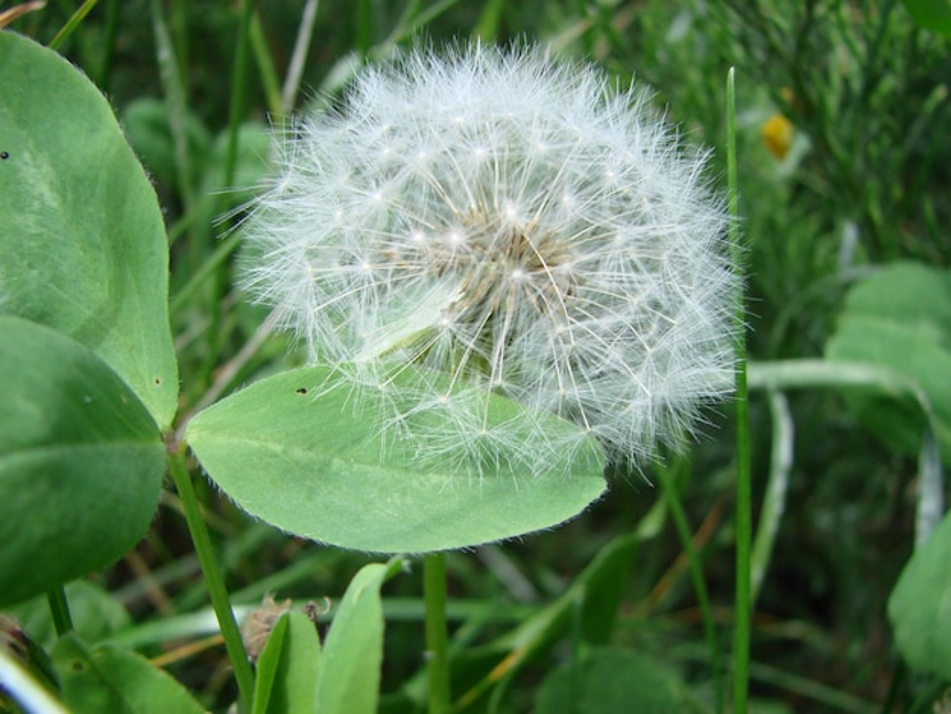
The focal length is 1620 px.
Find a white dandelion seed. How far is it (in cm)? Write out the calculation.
Position in the image: (505, 254)
Endpoints: (281, 167), (728, 341)
Size in the image = √((728 − 281)² + (341 − 167)²) = 480 px
Actual size ≈ 4.4 cm
Depth = focal length × actual size ÷ size in the image = 1620 × 4.4 ÷ 480 = 14.9 cm
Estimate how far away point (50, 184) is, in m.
0.131
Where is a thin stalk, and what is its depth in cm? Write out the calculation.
Position in the image: (211, 576)
Endpoints: (175, 454), (248, 710)
Size in the image = √((248 − 175)² + (710 − 454)²) = 266 px
Actual size ≈ 2.1 cm
Depth = focal length × actual size ÷ size in the image = 1620 × 2.1 ÷ 266 = 12.8 cm
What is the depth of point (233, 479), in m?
0.127
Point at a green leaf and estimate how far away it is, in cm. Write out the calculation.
Position in the image: (369, 492)
Endpoints: (187, 435), (579, 511)
Size in the image = √((579 − 187)² + (511 − 435)²) = 399 px
Actual size ≈ 3.2 cm
Depth = focal length × actual size ÷ size in the image = 1620 × 3.2 ÷ 399 = 13.0 cm
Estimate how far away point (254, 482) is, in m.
0.127
